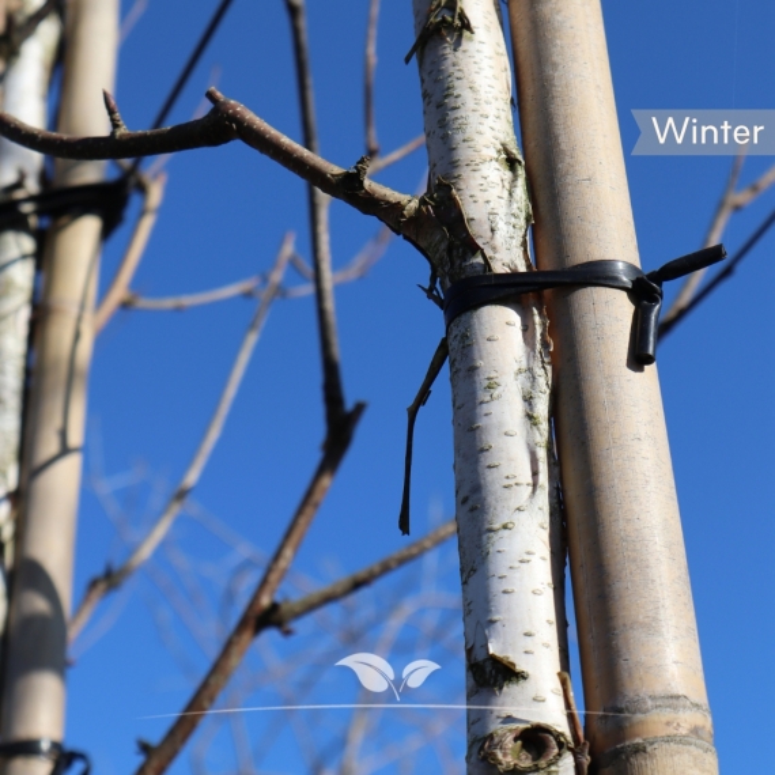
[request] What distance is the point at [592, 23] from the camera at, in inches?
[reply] It's about 26.6 in away.
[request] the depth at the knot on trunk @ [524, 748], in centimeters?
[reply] Close to 52.5 cm.
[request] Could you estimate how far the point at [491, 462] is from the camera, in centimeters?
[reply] 57.0 cm.
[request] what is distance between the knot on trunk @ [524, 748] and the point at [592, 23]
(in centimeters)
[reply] Estimated: 33.1 cm.
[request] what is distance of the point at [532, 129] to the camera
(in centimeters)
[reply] 65.2 cm.
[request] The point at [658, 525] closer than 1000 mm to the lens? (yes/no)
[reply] Yes
